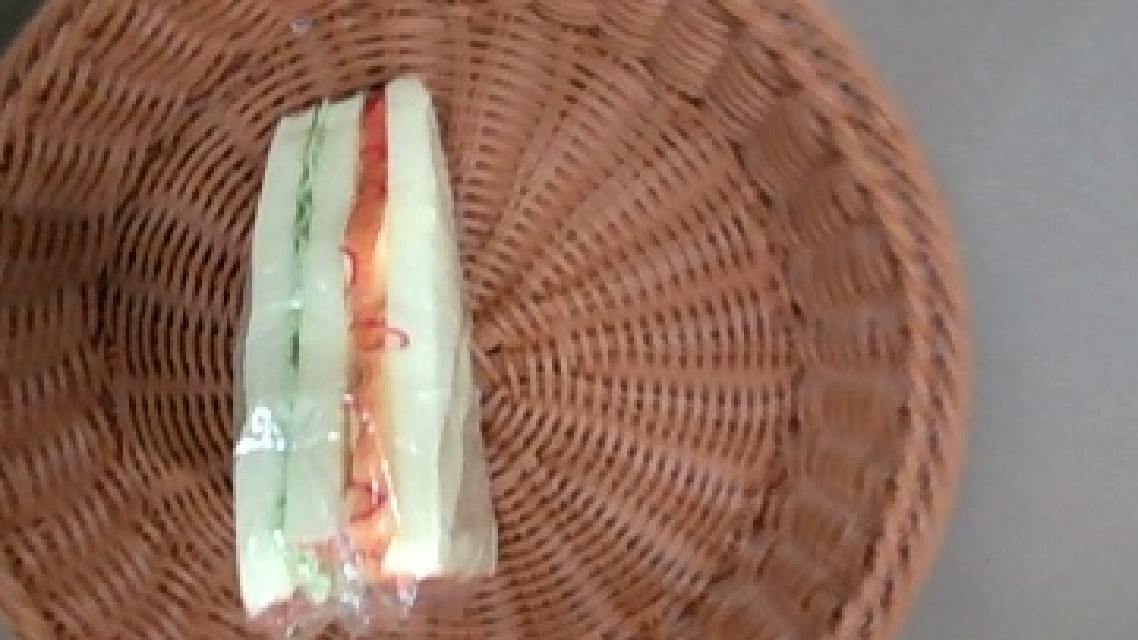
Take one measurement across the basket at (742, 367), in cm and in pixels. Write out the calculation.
Physical size ~ 29.3 cm
Opposite edges: (8, 625), (871, 80)
Size in pixels = sqrt((871 - 8)**2 + (625 - 80)**2) = 1021 px
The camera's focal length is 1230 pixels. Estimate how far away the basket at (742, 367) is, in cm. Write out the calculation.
Depth = focal length * physical size / size in pixels = 1230 * 29.3 / 1021 = 35.3 cm
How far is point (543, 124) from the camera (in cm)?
35.9
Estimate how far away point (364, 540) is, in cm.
27.4
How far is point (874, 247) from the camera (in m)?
0.326
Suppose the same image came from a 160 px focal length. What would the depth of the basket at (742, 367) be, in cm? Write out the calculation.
Depth = focal length * physical size / size in pixels = 160 * 29.3 / 1021 = 4.6 cm
